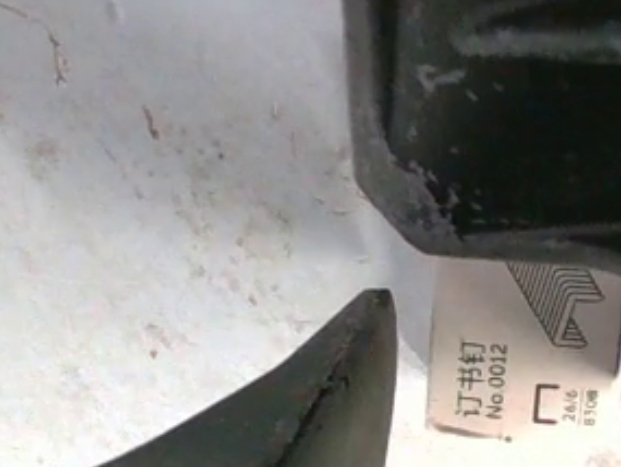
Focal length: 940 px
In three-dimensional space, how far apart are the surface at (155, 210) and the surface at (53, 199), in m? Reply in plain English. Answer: The vector from the surface at (155, 210) to the surface at (53, 199) has a length of 0.02 meters.
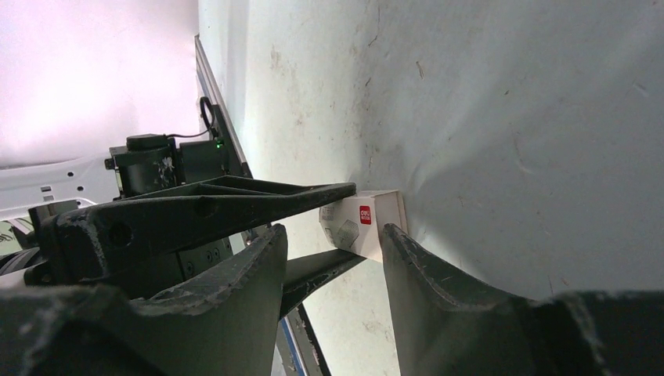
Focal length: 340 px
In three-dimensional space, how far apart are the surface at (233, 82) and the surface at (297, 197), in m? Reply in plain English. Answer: The vector from the surface at (233, 82) to the surface at (297, 197) has a length of 0.32 meters.
